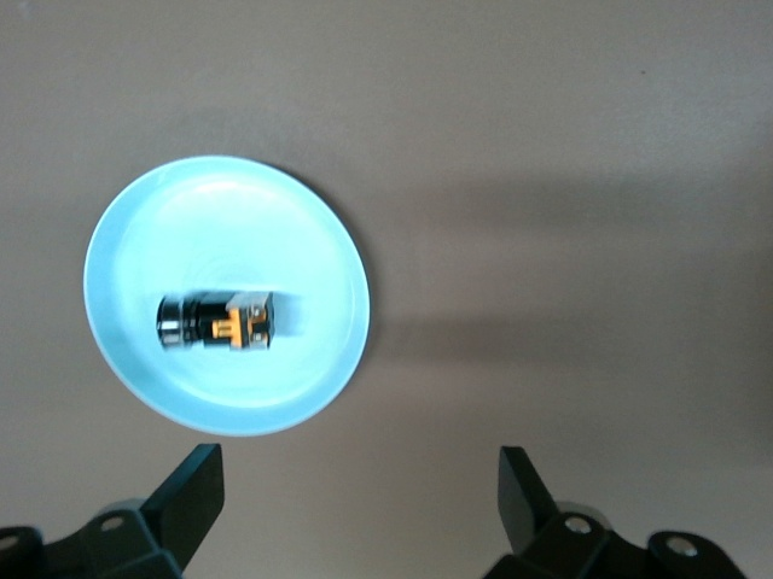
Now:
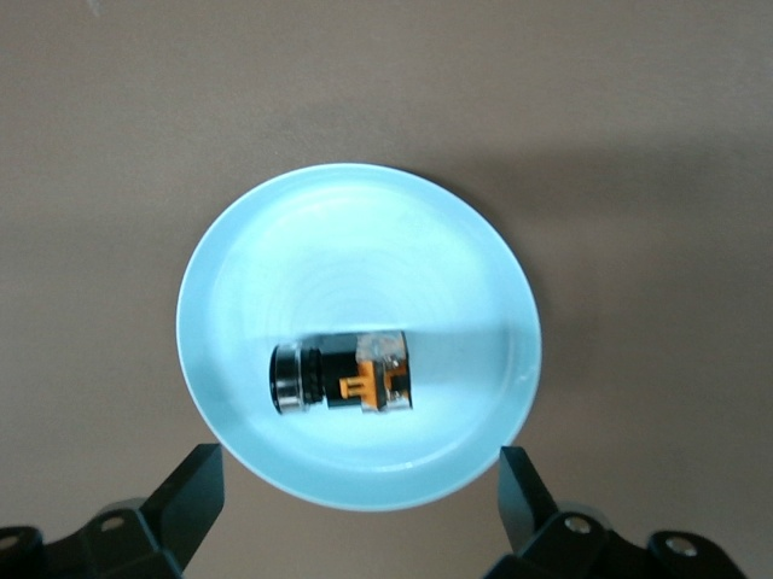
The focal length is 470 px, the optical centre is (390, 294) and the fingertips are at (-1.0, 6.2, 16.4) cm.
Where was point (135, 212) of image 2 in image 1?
[53, 182]
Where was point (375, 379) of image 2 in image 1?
[240, 324]
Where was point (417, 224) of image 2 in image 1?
[285, 209]
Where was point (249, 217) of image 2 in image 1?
[150, 193]
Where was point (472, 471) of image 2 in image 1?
[318, 405]
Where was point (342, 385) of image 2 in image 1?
[214, 327]
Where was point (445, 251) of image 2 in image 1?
[306, 232]
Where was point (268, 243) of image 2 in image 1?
[165, 215]
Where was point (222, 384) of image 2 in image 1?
[122, 328]
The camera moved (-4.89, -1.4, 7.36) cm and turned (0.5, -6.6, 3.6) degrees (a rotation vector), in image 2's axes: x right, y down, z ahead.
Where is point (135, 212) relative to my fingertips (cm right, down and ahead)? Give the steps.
Same point in image 1: (53, 182)
Lens distortion: small, but the point shifts too little to triangulate reliably
Estimated depth ≈ 25.0 cm
Right of the camera = (x - centre x) · depth / focal length = (135 - 390) · 25.0 / 470 = -13.6 cm
Down from the camera = (y - centre y) · depth / focal length = (212 - 294) · 25.0 / 470 = -4.4 cm
From the fingertips = (right, down, depth) - fingertips = (-13.6, -4.4, 25.0) - (-1.0, 6.2, 16.4) = (-12.6, -10.6, 8.6) cm
Between the fingers? no
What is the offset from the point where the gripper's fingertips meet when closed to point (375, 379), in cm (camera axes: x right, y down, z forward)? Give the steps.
Same point in image 1: (240, 324)
Lens distortion: small
Without the rotation = (240, 324) rotated by (-0.5, 6.6, -3.6) degrees = (300, 335)
Shift in x = 300 - 375 = -75 px
Pixels from centre = 300 - 390 = -90 px
Depth = (focal length · move right - pixels from centre · move ahead) / shift = (470 · (-4.89) - (-90) · 7.36) / (-75) = (-2298.3 - (-662.4)) / (-75) = -1635.9 / (-75) = 21.8 cm
Right of the camera = (x - centre x) · depth / focal length = (375 - 390) · 21.8 / 470 = -0.7 cm
Down from the camera = (y - centre y) · depth / focal length = (379 - 294) · 21.8 / 470 = 3.9 cm
From the fingertips = (right, down, depth) - fingertips = (-0.7, 3.9, 21.8) - (-1.0, 6.2, 16.4) = (0.3, -2.3, 5.4) cm
Between the fingers? no
